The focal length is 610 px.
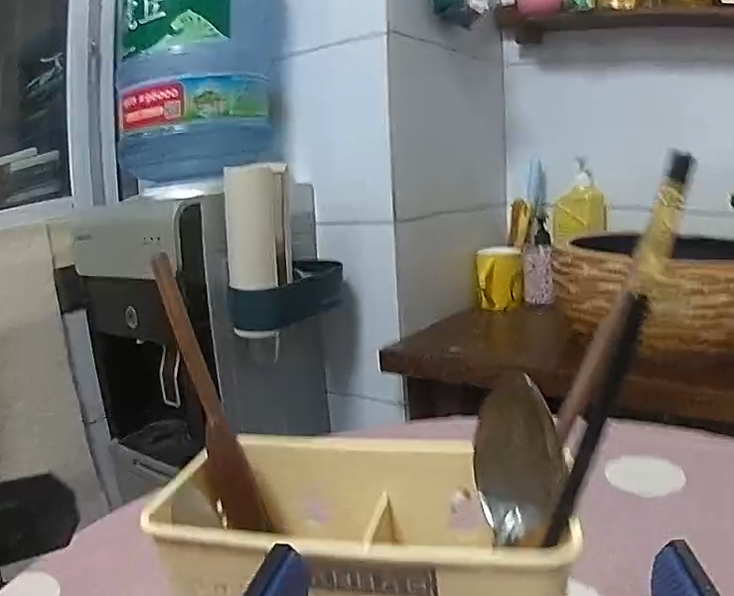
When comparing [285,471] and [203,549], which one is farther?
[285,471]

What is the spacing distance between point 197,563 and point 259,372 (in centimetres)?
78.0

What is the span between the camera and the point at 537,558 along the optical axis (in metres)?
0.149

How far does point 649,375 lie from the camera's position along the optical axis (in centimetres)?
69.3

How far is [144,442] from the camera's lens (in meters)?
1.031

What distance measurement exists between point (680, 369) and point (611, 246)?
317 millimetres

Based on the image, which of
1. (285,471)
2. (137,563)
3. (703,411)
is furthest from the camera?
(703,411)

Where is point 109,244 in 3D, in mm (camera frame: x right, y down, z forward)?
(-408, -94, 905)

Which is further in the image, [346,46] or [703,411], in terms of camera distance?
[346,46]

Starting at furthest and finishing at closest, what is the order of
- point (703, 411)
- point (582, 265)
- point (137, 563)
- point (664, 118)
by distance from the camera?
1. point (664, 118)
2. point (582, 265)
3. point (703, 411)
4. point (137, 563)

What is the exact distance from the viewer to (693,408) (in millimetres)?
644

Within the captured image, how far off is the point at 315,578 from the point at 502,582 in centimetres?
5.6

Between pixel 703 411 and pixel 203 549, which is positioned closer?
pixel 203 549

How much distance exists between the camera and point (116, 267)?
35.50 inches

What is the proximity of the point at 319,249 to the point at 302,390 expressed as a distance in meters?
0.241

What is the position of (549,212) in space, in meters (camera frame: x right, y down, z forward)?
(0.362, -0.180, 1.188)

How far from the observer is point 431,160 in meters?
1.011

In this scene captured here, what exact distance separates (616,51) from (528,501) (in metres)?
1.104

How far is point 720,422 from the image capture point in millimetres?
642

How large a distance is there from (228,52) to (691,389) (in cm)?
80.7

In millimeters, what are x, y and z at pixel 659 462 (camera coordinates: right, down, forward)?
(260, 144, 487)

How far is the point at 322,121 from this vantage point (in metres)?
0.989

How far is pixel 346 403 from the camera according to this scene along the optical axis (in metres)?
1.079
